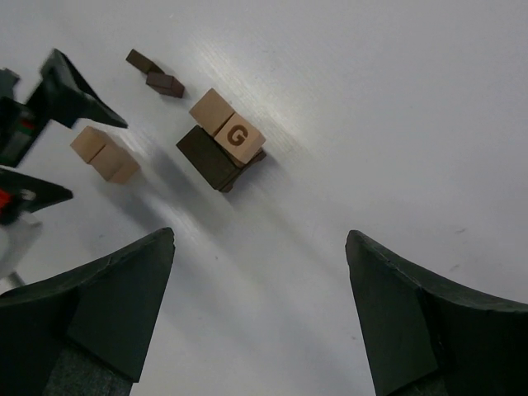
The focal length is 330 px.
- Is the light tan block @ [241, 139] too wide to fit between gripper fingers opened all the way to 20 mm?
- yes
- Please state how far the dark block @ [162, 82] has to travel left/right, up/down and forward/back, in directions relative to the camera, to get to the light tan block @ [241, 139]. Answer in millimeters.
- right: 87 mm, down: 69 mm, back: 58 mm
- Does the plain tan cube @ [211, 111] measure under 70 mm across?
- yes
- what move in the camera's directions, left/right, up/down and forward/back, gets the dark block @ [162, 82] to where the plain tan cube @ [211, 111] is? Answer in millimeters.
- right: 61 mm, down: 44 mm, back: 53 mm
